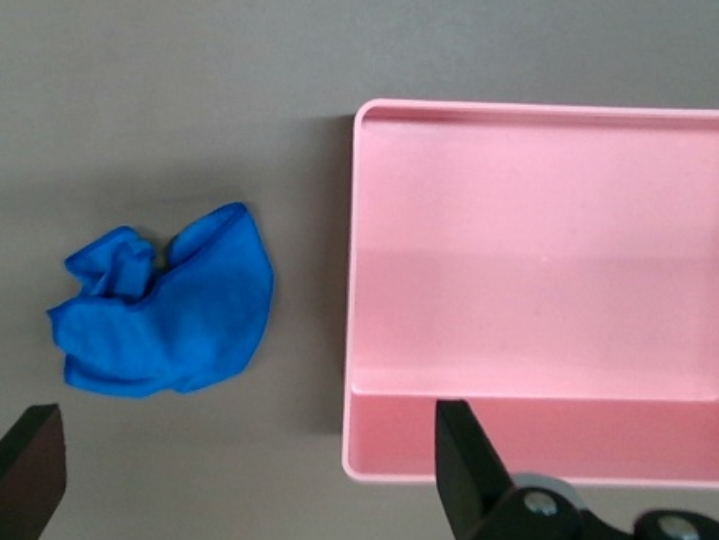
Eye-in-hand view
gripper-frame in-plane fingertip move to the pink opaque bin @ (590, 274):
Right by 10 in, down by 2 in.
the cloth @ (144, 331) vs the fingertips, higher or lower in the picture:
Higher.
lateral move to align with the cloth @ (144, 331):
Left by 4 in.
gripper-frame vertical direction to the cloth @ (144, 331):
Down.
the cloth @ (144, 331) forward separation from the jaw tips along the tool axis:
11 in.
